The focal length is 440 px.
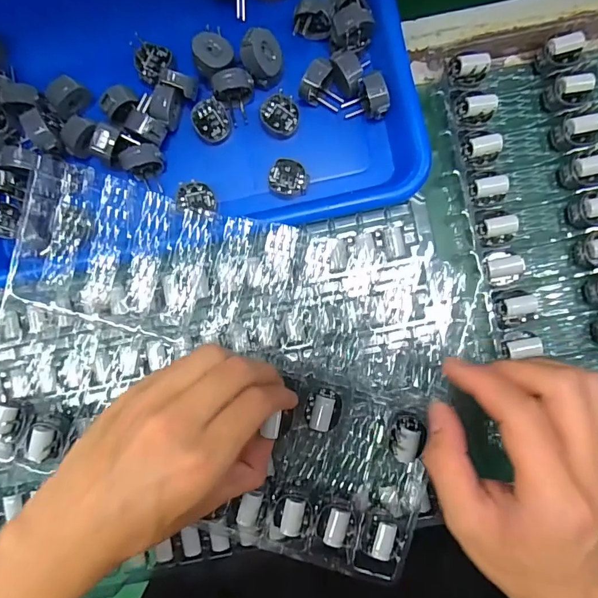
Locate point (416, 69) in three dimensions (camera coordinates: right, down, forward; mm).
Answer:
(86, -169, 327)

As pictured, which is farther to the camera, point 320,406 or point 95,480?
point 320,406

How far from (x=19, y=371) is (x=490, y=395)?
1.011 ft

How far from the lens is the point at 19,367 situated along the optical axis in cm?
31.2

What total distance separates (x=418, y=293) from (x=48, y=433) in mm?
259

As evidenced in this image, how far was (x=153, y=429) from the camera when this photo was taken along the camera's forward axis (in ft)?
0.669

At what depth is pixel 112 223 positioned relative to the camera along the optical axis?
0.297 m

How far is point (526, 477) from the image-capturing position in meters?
0.185

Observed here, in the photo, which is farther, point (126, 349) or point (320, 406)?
point (126, 349)

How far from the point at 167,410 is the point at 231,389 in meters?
0.032

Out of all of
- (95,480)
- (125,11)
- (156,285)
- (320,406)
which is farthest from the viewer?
(125,11)

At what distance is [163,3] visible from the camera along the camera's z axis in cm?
39.5

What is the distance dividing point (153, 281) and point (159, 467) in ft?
0.459

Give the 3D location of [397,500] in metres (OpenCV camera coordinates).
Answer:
(0.065, 0.134, 0.287)

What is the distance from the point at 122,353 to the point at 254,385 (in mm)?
123

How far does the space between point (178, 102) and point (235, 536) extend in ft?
1.001

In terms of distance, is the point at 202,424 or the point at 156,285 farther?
the point at 156,285

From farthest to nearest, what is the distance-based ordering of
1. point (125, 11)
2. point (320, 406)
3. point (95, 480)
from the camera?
point (125, 11)
point (320, 406)
point (95, 480)

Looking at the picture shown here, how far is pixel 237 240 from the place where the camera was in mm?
295

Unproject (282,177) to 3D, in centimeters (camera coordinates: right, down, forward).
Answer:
(-1.2, -8.6, 31.4)

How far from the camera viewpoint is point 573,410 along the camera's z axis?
0.195 m

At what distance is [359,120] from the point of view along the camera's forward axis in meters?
0.322

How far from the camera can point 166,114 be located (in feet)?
1.006
